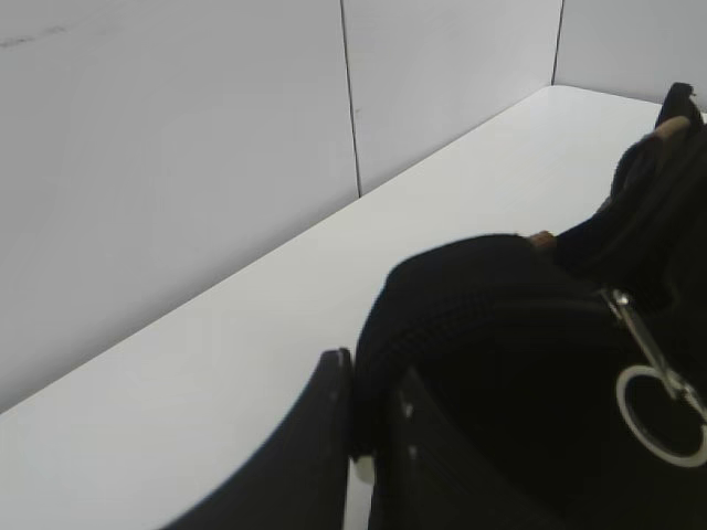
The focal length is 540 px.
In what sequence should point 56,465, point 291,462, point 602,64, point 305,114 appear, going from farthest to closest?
point 602,64, point 305,114, point 56,465, point 291,462

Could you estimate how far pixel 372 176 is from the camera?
63.5 centimetres

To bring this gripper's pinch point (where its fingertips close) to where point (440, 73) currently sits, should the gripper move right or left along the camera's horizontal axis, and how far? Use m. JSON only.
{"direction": "right", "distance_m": 0.097}

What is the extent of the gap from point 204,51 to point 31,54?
12.5 centimetres

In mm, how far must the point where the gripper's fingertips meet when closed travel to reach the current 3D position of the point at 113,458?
300

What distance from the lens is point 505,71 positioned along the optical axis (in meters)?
0.742

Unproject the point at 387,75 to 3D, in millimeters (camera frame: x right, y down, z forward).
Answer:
(33, -189, 588)

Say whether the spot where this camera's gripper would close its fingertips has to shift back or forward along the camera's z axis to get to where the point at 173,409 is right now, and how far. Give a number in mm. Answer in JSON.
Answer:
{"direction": "forward", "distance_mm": 262}

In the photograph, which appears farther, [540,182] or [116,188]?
[540,182]

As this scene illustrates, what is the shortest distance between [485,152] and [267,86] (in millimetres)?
294

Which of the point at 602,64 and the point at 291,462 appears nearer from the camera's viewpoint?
the point at 291,462

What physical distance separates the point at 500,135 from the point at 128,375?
20.41 inches

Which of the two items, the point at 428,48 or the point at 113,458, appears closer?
the point at 113,458

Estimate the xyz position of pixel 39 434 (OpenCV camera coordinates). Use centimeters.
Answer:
(-21.6, 12.5, 37.1)

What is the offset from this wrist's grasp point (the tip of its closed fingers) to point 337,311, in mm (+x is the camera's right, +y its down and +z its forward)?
(-18, 20, 332)

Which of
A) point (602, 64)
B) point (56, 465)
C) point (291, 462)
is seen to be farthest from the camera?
point (602, 64)

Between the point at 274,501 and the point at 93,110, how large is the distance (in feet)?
1.305

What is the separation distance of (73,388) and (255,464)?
0.387 metres

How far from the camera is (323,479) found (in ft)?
0.236

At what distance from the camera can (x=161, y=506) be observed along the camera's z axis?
1.066 feet

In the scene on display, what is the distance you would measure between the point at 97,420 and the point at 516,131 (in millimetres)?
572

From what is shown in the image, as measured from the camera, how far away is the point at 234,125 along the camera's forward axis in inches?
18.97

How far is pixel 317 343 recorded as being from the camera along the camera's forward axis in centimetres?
42.5

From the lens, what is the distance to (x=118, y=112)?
40.8 cm

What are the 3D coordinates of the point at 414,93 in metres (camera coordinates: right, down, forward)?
(0.067, -0.182, 0.630)

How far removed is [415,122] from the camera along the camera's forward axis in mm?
652

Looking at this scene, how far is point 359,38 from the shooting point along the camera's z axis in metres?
0.541
